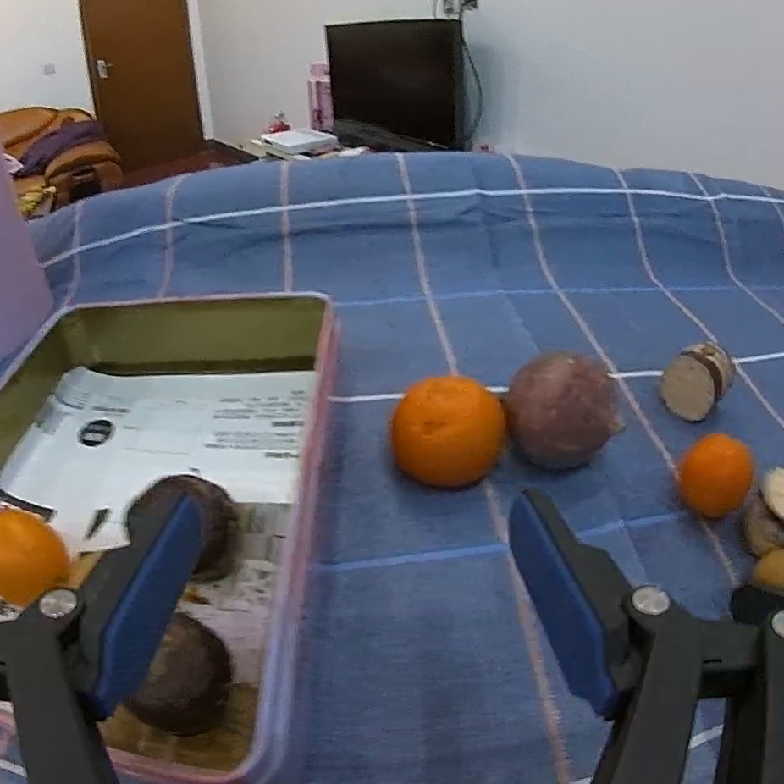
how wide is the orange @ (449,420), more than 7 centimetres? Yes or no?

No

